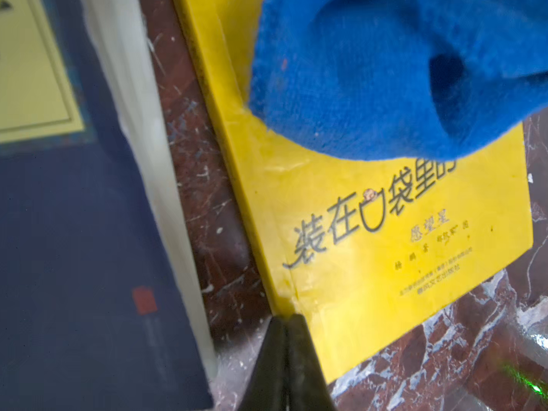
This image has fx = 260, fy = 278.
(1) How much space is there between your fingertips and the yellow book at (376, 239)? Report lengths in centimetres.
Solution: About 4.9 cm.
